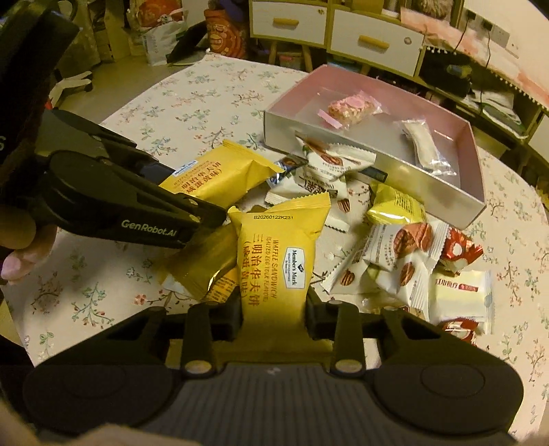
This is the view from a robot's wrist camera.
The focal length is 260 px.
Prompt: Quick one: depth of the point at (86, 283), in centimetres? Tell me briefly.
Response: The estimated depth of the point at (86, 283) from the camera is 19.4 centimetres.

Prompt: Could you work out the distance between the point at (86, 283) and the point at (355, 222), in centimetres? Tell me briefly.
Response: The distance separating the point at (86, 283) and the point at (355, 222) is roughly 26.3 centimetres.

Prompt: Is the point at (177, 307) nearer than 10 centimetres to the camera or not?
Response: no

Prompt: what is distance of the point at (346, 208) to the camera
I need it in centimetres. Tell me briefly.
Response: The depth of the point at (346, 208) is 21.6 centimetres.

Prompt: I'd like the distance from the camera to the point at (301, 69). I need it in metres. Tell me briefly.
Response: The estimated depth of the point at (301, 69) from the camera is 1.058 metres.

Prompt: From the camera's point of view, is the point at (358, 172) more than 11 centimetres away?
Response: yes

